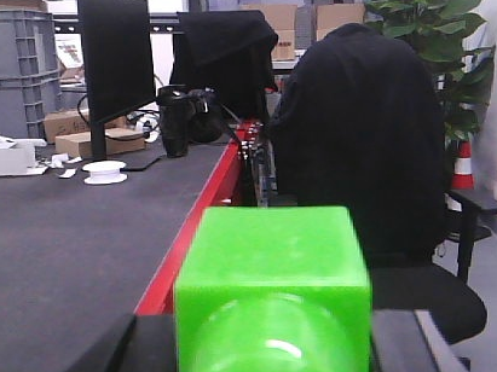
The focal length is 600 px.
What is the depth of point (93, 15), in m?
1.515
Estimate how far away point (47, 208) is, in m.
1.338
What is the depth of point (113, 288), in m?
0.915
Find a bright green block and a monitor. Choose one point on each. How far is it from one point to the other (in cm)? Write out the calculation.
Bright green block: at (272, 269), depth ≈ 9.3 cm
Monitor: at (115, 53), depth ≈ 167.1 cm
Gap across the image ≈ 55.8 cm
Depth gap = 167.1 - 9.3 = 157.8 cm
Straight-line distance = sqrt(gap across the image^2 + depth gap^2) = sqrt(55.8^2 + 157.8^2) = 167.4 cm
